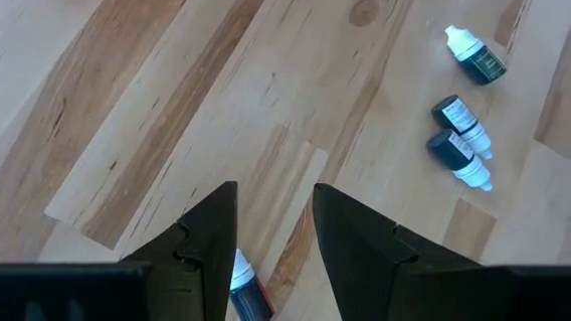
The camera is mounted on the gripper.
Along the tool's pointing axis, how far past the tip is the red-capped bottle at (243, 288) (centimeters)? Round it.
4cm
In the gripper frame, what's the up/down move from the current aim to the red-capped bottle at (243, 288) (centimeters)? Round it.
Down by 8cm
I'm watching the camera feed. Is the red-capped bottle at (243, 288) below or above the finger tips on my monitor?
Below
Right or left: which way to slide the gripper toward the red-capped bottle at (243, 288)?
Left
